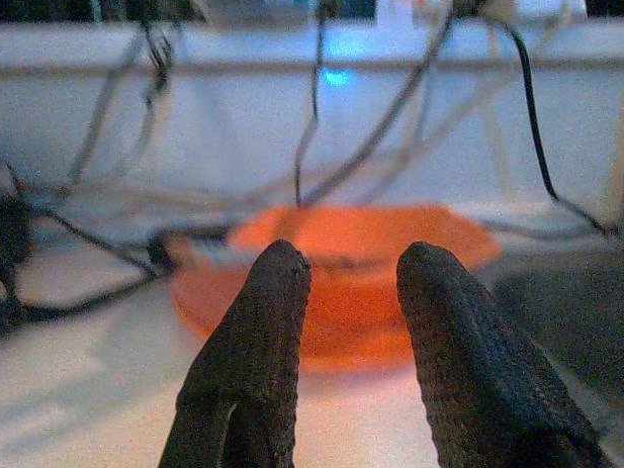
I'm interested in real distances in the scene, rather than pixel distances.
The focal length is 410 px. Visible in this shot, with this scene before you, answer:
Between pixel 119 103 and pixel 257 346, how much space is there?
44.2cm

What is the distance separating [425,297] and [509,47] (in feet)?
1.41

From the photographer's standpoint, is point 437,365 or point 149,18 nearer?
point 437,365

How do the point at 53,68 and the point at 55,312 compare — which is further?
the point at 53,68

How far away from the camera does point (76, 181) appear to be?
17.80 inches

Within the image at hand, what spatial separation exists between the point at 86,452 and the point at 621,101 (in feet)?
1.88

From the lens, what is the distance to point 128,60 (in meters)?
0.42

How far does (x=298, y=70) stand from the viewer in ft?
1.41

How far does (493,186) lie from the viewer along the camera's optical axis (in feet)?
1.54

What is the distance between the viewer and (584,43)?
1.383 ft

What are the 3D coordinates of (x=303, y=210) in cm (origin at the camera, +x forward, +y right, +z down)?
(37.2, -0.7, -2.1)

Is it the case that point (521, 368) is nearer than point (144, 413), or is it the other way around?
point (521, 368)

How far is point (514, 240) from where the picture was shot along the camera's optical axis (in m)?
0.46

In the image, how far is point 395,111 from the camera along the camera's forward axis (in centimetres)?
43.4

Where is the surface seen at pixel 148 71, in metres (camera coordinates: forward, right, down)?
(0.424, -0.168, -0.167)

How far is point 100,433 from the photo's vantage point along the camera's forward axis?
7.63 inches

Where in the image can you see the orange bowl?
(348,266)

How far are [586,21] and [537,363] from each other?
0.49 metres
